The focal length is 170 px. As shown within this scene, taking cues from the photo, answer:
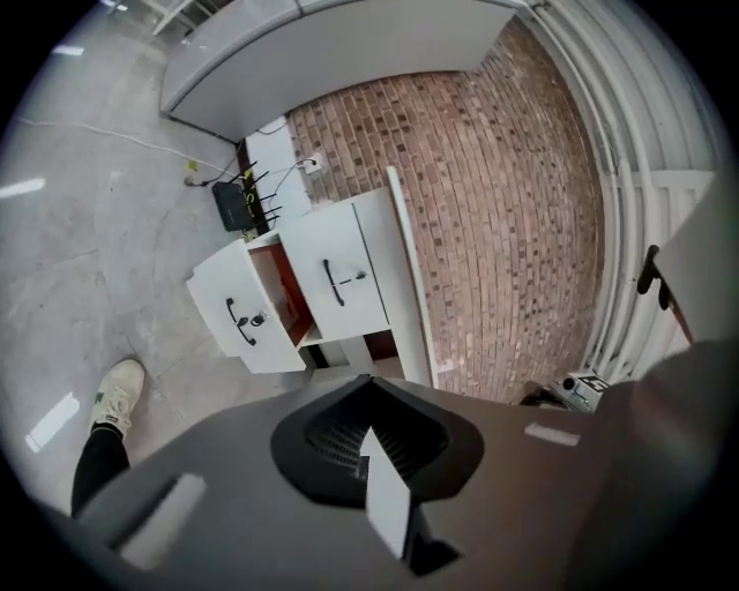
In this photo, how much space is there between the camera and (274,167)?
2.559 feet

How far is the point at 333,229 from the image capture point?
0.350 meters

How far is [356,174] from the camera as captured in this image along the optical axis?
31.83 inches

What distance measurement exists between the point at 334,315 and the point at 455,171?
3.102 ft

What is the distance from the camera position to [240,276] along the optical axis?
0.282 metres

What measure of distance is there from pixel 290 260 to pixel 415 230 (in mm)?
708

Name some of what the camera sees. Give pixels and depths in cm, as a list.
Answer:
- open drawer (249, 308): 30.6 cm

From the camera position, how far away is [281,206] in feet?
2.763

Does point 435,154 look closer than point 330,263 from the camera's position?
No

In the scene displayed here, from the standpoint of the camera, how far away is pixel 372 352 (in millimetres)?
1009

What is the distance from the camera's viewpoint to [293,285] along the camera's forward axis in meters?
0.565

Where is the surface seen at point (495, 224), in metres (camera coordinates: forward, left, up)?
(0.822, -0.709, 0.394)

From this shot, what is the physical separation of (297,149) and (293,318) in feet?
3.073

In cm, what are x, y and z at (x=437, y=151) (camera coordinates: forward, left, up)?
(72.9, -34.8, 74.7)

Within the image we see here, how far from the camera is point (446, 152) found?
2.379 ft

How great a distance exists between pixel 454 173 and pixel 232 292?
1.065m

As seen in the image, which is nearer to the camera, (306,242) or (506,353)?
(306,242)

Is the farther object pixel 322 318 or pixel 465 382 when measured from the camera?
pixel 465 382
